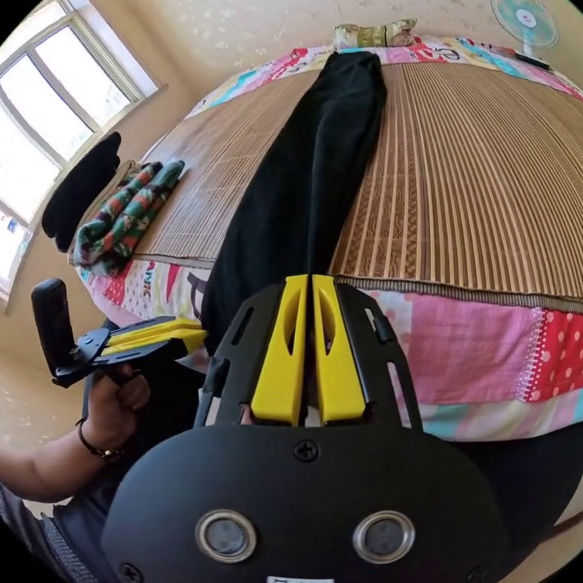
Operator: Find the distance between the point at [430, 194] and the camera. Reply in plain English.
Robot: The estimated depth of the point at [430, 194] from the camera is 0.218 m.
Operator: Which is the closer of the two, the point at [436, 353] or the point at [472, 131]? Reply in plain English.
Robot: Measured from the camera, the closer of the point at [436, 353] and the point at [472, 131] is the point at [436, 353].
Operator: Need depth of the point at [397, 275] from the camera. Reply in plain English.
Robot: From the viewpoint of this photo, the point at [397, 275] is 0.195 m away.
Operator: Is the point at [197, 211] less than 0.8 m out from the lens? Answer yes or no.
Robot: yes
Operator: I wonder if the point at [486, 206] is further away from the camera than the point at [448, 358]. Answer yes or no.
Robot: yes
Operator: Give an estimate of the distance between the point at [430, 194] and the point at [436, 353]. Reply in plain English.
Robot: The 3D distance between the point at [430, 194] and the point at [436, 353] comes to 0.189 m.
